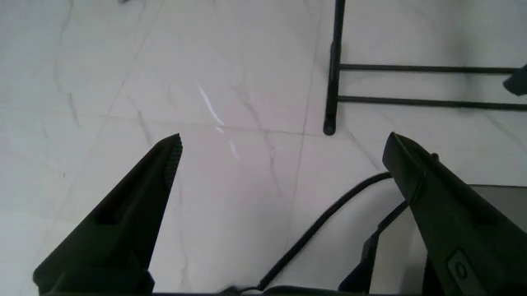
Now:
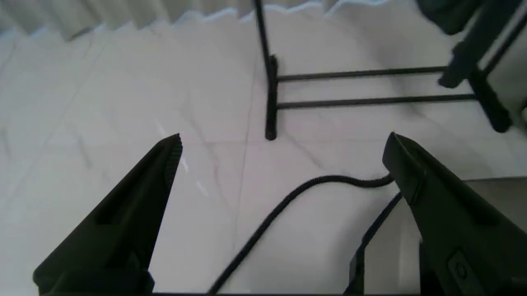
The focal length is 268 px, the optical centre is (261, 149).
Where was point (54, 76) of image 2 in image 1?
[111, 41]
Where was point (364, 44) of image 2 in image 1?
[439, 34]
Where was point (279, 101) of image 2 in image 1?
[340, 93]
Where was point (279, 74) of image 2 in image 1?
[342, 62]
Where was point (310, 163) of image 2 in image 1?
[367, 164]
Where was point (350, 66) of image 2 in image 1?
[420, 59]
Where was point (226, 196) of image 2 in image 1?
[281, 188]
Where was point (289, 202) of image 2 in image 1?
[343, 203]
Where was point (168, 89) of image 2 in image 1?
[224, 67]
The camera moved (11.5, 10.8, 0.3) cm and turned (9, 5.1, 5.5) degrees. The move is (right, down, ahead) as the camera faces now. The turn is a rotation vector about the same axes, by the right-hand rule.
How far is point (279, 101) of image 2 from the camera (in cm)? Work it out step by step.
In image 1: (340, 93)
Lens distortion: small
Corrected for the turn = (340, 93) rotated by (-9, -5.1, -5.5) degrees = (310, 131)
Shift in x = 310 - 279 = 31 px
Pixels from centre = 310 - 261 = 49 px
Depth = (focal length * move right - pixels from centre * move ahead) / shift = (268 * 11.5 - 49 * 0.3) / 31 = (3082 - 14.7) / 31 = 3067.3 / 31 = 98.9 cm
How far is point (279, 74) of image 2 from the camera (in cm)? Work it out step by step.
In image 1: (342, 62)
Lens distortion: small
Corrected for the turn = (342, 62) rotated by (-9, -5.1, -5.5) degrees = (308, 102)
Shift in x = 308 - 279 = 29 px
Pixels from centre = 308 - 261 = 47 px
Depth = (focal length * move right - pixels from centre * move ahead) / shift = (268 * 11.5 - 47 * 0.3) / 29 = (3082 - 14.1) / 29 = 3067.9 / 29 = 105.8 cm
